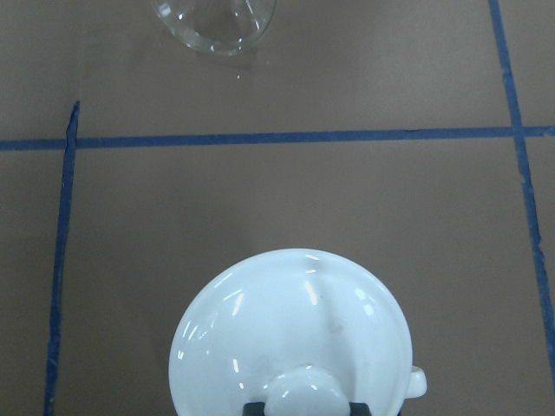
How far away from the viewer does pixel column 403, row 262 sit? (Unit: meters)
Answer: 0.336 m.
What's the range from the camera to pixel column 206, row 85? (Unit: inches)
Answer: 14.6 in.
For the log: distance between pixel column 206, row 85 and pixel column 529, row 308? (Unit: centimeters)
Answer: 33.6 cm.
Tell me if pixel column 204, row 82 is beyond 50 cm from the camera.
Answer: No.
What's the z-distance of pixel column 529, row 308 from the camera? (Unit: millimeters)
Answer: 329 mm.
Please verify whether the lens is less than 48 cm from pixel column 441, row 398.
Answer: Yes.
